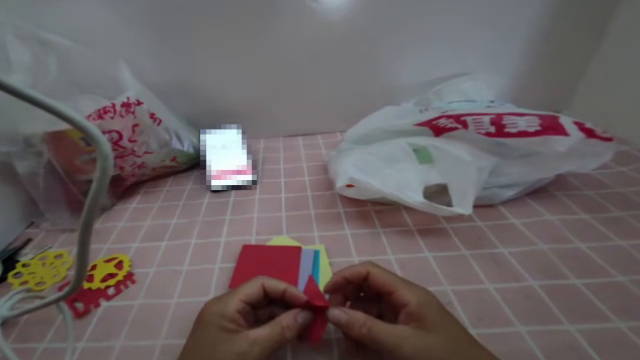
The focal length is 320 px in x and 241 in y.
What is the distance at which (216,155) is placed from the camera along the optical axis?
52.0 centimetres

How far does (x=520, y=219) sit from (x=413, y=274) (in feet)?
0.572

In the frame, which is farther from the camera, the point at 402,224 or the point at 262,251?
the point at 402,224

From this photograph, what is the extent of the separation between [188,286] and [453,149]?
366 mm

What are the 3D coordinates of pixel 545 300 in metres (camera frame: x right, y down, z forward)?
(0.203, 0.144, 0.338)

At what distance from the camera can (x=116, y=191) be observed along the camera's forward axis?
47.0 centimetres

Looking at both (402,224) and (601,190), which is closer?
(402,224)

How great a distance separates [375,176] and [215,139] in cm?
32.5

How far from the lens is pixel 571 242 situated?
1.304 ft

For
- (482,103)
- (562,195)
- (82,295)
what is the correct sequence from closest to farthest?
(82,295) → (562,195) → (482,103)

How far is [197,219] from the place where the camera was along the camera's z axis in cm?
43.7

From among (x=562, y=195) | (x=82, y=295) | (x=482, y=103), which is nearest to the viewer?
(x=82, y=295)

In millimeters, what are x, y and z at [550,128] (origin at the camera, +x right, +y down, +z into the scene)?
(245, -75, 377)

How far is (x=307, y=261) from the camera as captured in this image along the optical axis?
365 millimetres

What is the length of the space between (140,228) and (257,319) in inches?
10.40

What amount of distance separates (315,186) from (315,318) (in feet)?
0.888

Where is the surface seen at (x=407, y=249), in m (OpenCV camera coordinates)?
(0.096, 0.104, 0.390)

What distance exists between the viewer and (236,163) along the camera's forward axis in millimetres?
507

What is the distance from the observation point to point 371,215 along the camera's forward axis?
439 mm

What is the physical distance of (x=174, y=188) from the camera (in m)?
0.516

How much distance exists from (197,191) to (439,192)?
0.361m

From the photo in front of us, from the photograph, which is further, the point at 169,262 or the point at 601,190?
the point at 601,190

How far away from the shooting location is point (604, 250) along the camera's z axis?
388 mm
